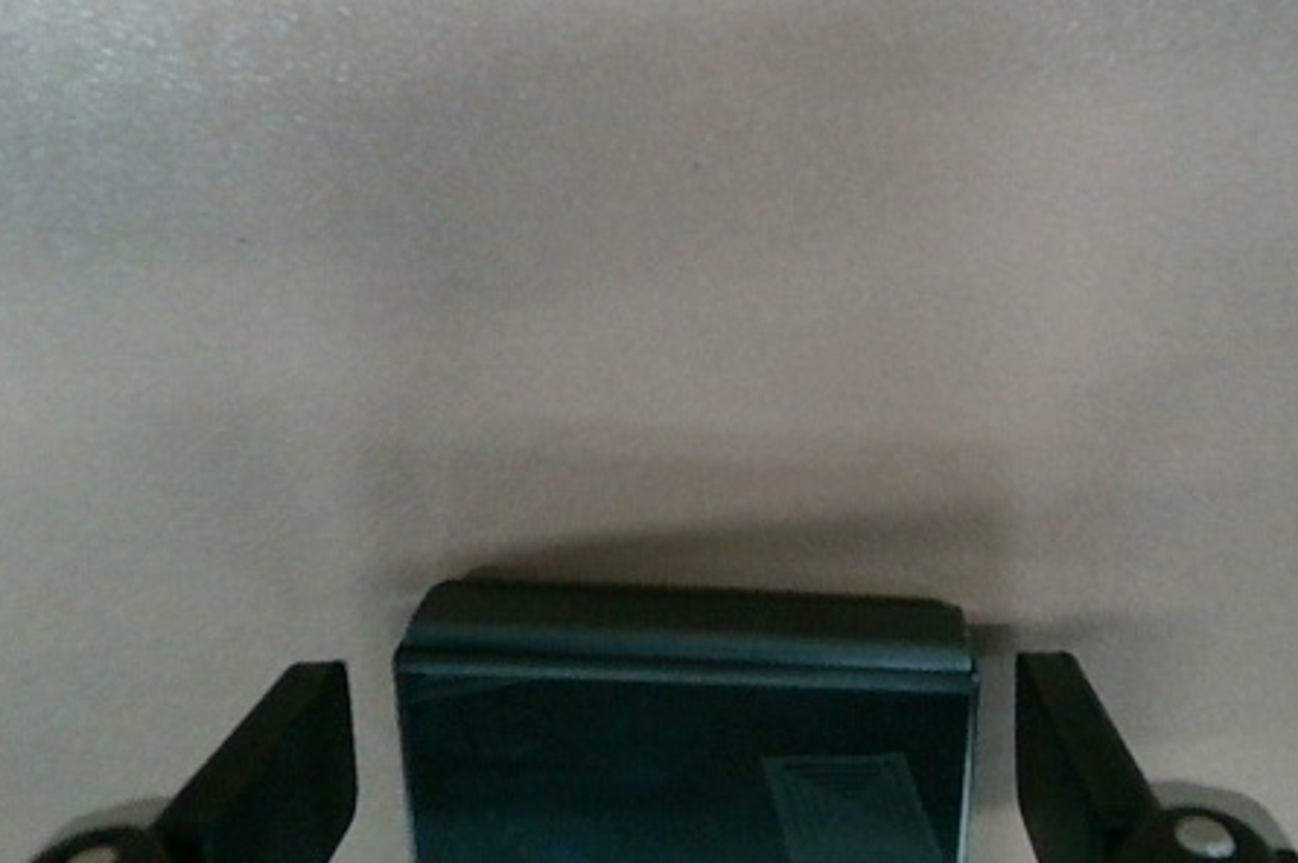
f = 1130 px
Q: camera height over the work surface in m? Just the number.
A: 0.133
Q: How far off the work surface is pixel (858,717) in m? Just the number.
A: 0.016
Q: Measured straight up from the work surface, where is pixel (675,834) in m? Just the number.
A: 0.017
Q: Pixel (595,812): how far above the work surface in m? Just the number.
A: 0.017
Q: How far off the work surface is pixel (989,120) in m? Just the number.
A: 0.000
